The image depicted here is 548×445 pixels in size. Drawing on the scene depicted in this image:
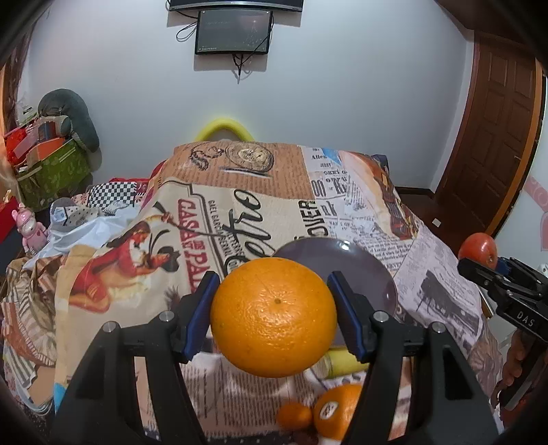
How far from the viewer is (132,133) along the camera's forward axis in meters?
1.018

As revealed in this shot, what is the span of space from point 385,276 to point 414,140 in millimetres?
1736

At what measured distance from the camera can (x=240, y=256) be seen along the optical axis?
31.4 centimetres

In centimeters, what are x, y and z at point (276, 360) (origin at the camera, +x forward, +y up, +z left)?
(7.3, -5.8, -0.1)

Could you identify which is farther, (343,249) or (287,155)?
(287,155)

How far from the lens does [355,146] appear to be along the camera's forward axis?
4.613 ft

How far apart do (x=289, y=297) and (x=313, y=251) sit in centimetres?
24.7

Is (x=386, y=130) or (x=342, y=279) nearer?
(x=342, y=279)

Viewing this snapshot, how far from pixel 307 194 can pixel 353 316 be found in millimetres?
427

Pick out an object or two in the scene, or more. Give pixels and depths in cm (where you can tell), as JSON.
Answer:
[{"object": "wooden door", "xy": [497, 144]}, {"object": "tomato", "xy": [478, 248]}, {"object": "small mandarin", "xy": [295, 416]}, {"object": "dark purple plate", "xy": [370, 270], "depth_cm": 30.1}]

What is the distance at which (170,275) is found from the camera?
9.99 inches

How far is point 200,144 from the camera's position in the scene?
524 millimetres

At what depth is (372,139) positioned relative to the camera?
1.388m

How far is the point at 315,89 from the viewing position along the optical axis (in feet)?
3.603

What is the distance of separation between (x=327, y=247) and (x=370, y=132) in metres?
1.375

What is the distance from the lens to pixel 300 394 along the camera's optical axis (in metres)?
0.165

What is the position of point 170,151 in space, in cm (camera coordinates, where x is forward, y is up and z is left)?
(117.2, 43.8, 66.3)

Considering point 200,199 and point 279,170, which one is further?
point 279,170
